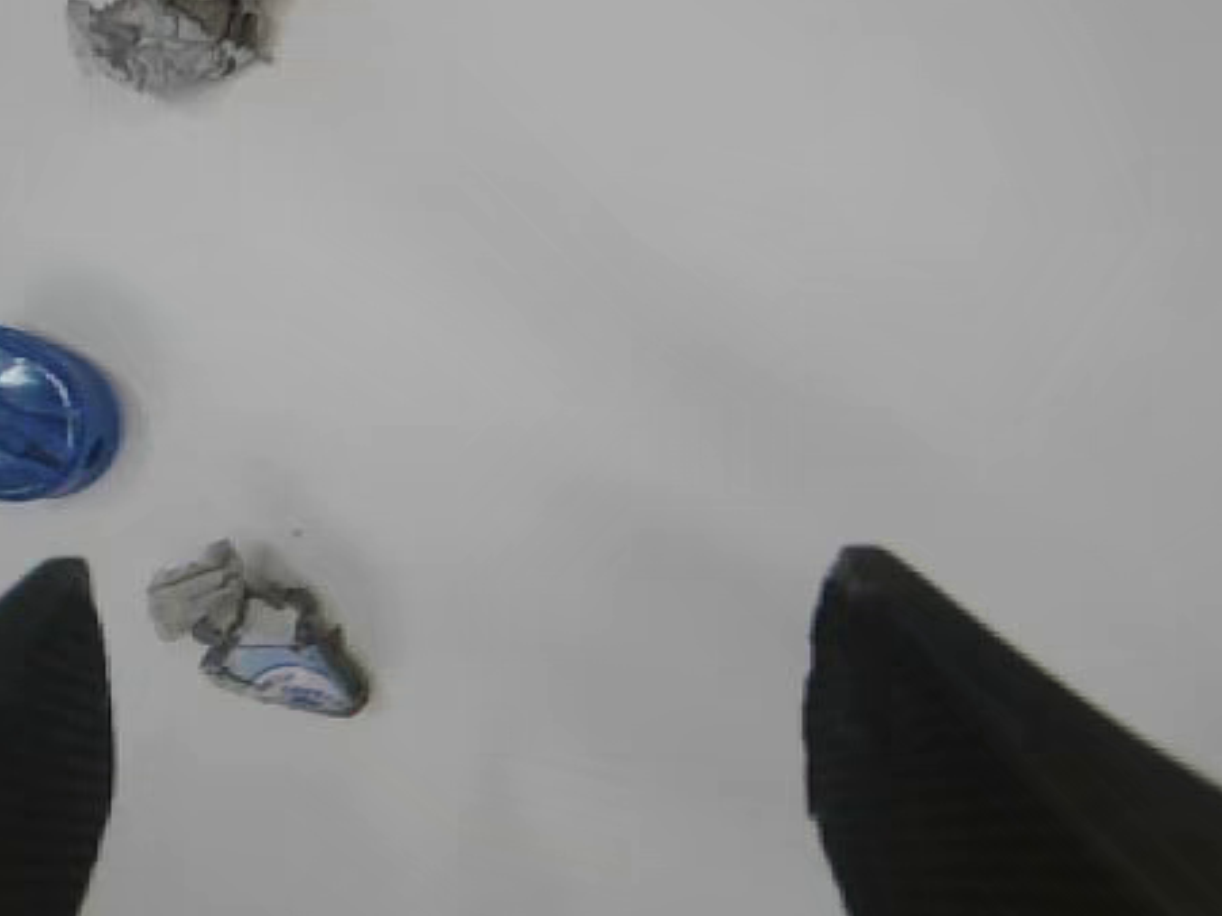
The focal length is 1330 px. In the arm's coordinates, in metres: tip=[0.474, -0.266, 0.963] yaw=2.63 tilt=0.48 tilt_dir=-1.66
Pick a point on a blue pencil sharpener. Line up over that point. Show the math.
Blue pencil sharpener: at (28, 418)
Going straight down, the gripper lands at: (604, 434)
Error right in the image ≈ -0.130 m
Error up in the image ≈ 0.004 m
Image right, in the arm's axes = (cos(yaw), sin(yaw)) = (cos(2.63), sin(2.63)) = (-0.872, 0.490)
Image up, in the arm's axes = (-sin(yaw), cos(yaw)) = (-0.490, -0.872)
Move = error right * image right + error up * image up = -0.130 * (-0.872, 0.490) + 0.004 * (-0.490, -0.872) = (0.111, -0.067) m
Target = tip + move = (0.474, -0.266) + (0.111, -0.067) = (0.585, -0.333) m
Distance to move = sqrt(0.111^2 + (-0.067)^2) = 0.130 m
Lined up to begin with (within 0.02 m)? 0.130 >= 0.02, so no
